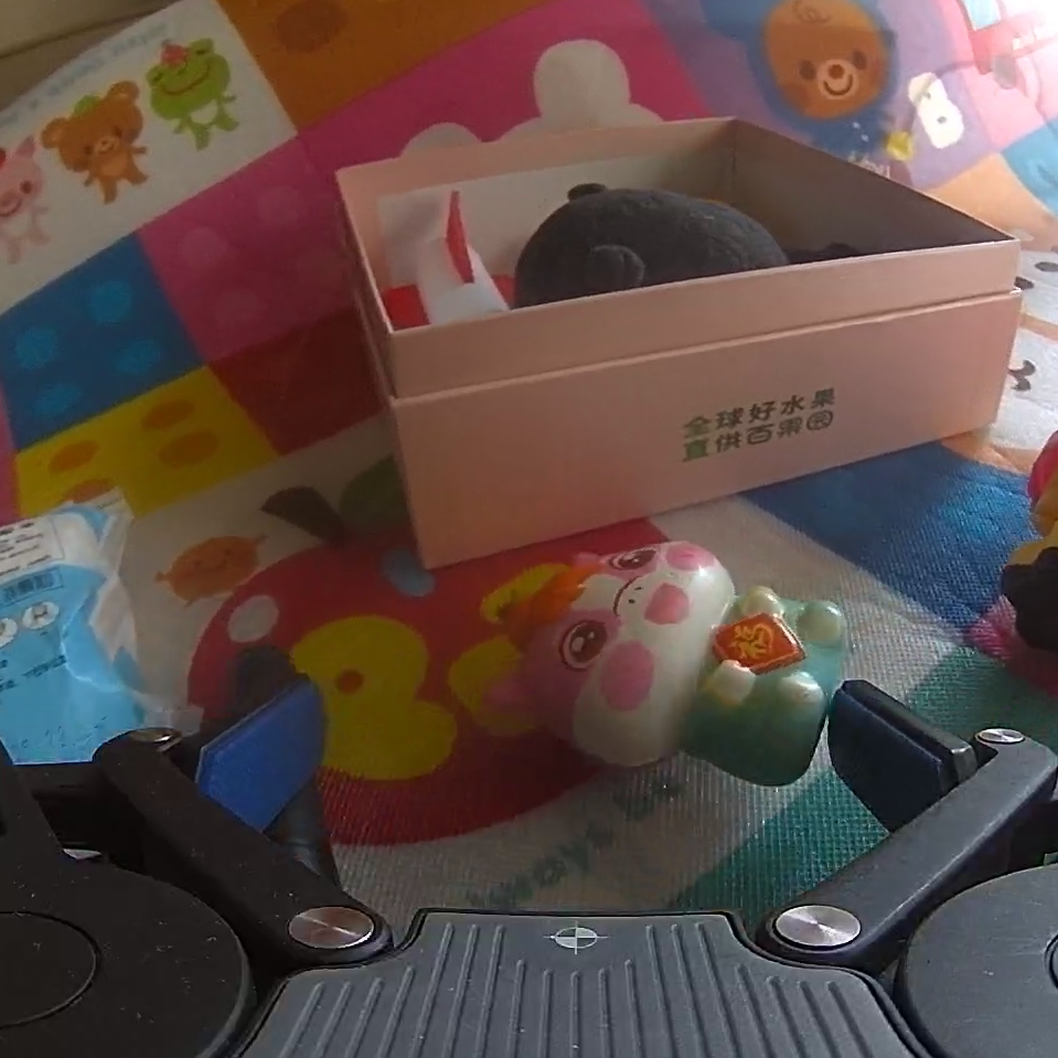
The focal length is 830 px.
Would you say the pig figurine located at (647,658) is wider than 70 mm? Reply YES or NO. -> NO.
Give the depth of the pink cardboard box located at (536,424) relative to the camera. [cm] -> 20.1 cm.
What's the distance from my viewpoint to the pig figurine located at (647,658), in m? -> 0.142 m.
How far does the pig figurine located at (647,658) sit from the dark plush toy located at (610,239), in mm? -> 136 mm.
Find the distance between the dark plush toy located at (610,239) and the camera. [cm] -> 23.2 cm.
